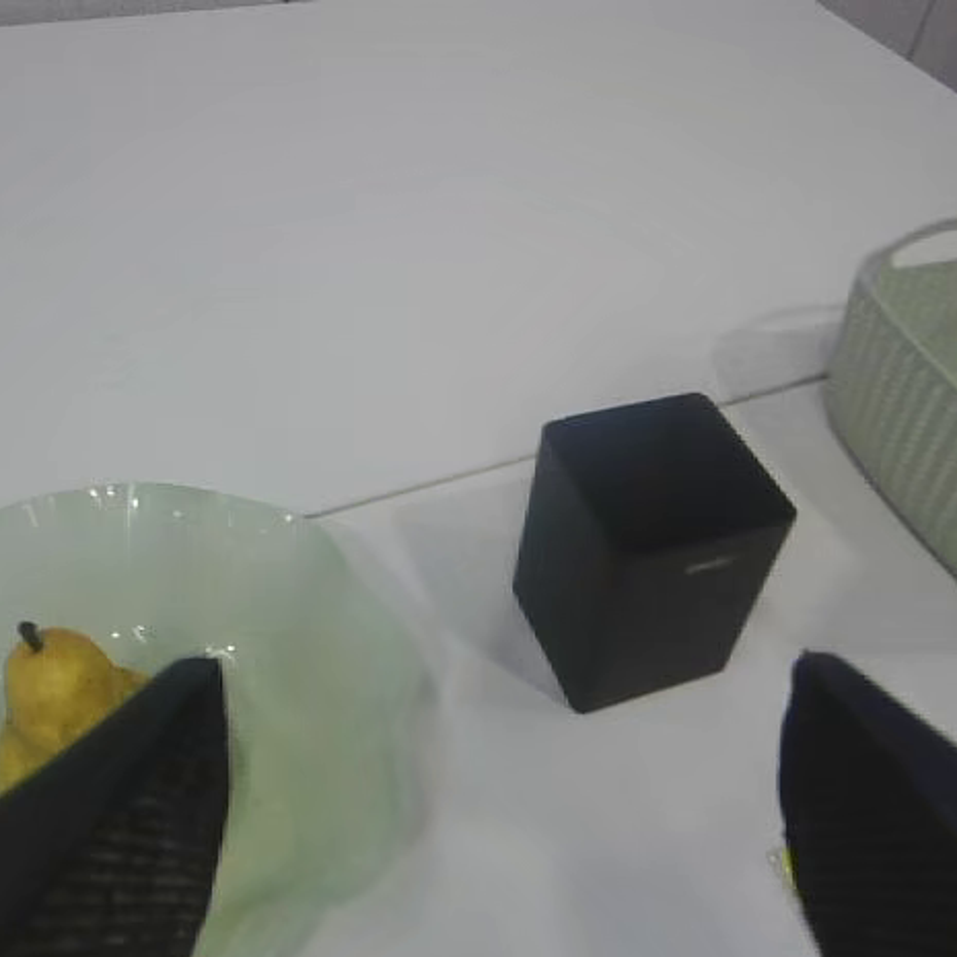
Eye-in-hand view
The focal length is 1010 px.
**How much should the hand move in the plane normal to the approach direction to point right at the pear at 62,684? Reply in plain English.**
It's 13.4 centimetres left and 10.4 centimetres down in the gripper's frame.

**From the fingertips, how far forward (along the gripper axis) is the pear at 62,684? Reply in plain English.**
16.6 centimetres forward.

